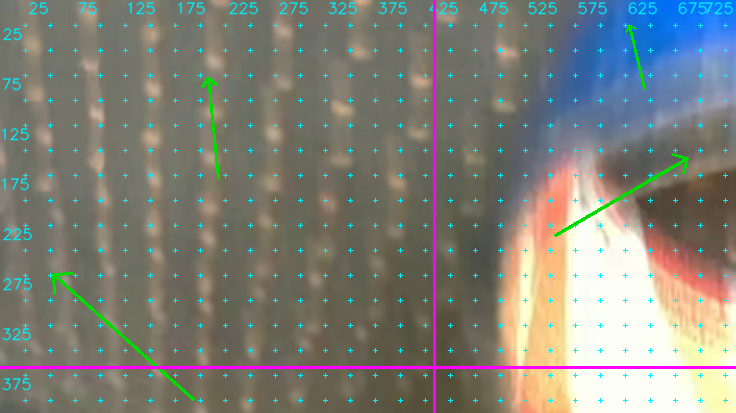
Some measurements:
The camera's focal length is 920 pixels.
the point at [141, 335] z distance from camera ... 25.0 centimeters
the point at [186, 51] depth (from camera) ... 17.8 centimeters
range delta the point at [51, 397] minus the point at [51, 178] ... 7.2 centimeters
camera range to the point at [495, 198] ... 17.4 centimeters
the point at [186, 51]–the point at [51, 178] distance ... 5.9 centimeters
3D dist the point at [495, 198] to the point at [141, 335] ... 11.7 centimeters
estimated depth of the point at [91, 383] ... 27.7 centimeters
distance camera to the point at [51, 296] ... 25.3 centimeters
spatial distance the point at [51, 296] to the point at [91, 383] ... 3.6 centimeters
